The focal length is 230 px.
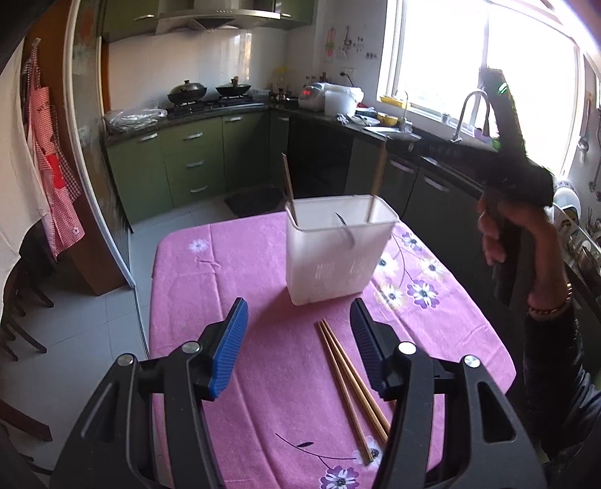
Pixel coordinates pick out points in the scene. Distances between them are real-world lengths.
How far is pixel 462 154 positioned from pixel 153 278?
19.16 inches

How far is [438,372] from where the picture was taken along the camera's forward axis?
0.07 meters

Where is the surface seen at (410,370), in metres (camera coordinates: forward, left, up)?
(0.067, -0.040, -0.044)

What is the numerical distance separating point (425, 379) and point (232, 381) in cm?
27.4

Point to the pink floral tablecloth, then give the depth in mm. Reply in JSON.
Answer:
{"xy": [233, 263], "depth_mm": 423}

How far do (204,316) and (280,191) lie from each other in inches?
70.42

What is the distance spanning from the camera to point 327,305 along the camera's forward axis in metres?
0.37

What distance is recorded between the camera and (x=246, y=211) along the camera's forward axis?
1805 millimetres

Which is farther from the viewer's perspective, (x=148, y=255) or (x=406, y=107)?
(x=148, y=255)

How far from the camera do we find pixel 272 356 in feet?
0.97

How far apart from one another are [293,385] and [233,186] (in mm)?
1846

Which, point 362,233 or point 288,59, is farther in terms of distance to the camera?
point 288,59

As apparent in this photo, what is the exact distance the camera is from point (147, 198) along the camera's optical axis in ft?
4.80

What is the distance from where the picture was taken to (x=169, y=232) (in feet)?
5.15

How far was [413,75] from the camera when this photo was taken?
3.868 ft

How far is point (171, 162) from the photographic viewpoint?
1425mm

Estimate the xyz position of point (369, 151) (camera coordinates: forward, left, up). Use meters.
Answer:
(1.047, -0.352, 0.474)

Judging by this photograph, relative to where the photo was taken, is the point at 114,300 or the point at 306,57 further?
the point at 306,57

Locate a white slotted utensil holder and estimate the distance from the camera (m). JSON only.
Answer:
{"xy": [340, 260], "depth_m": 0.308}
